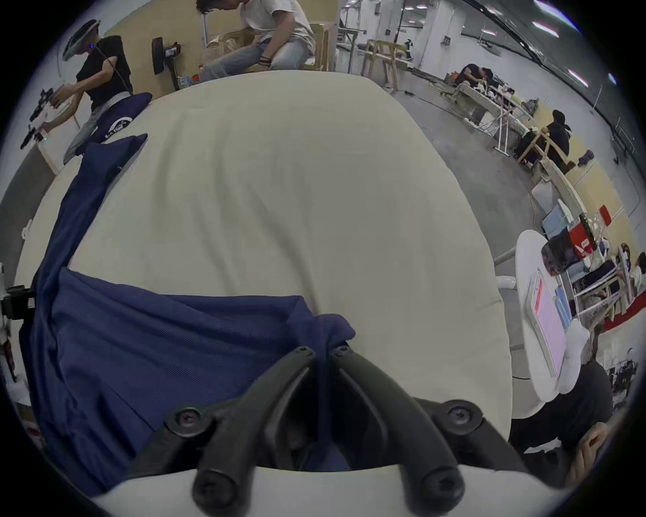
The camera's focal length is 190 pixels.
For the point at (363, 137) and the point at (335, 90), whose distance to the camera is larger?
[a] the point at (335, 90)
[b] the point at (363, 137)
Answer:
[a] the point at (335, 90)
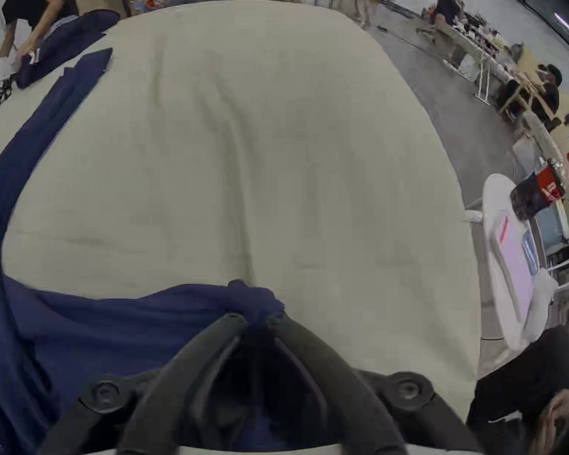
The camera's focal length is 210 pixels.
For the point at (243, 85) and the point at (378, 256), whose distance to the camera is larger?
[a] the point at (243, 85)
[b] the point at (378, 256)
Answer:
[a] the point at (243, 85)
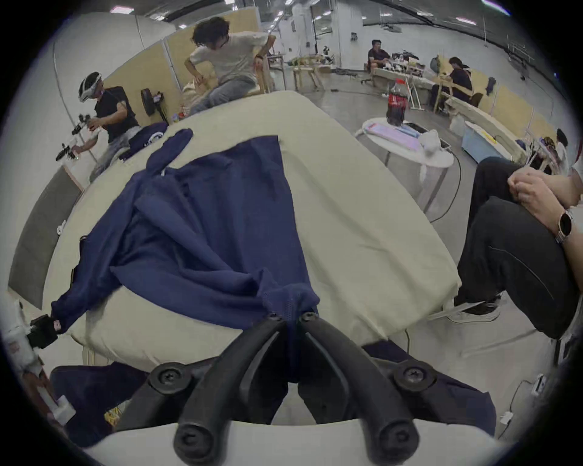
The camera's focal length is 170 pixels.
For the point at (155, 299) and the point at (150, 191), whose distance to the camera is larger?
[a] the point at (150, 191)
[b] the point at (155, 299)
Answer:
[a] the point at (150, 191)
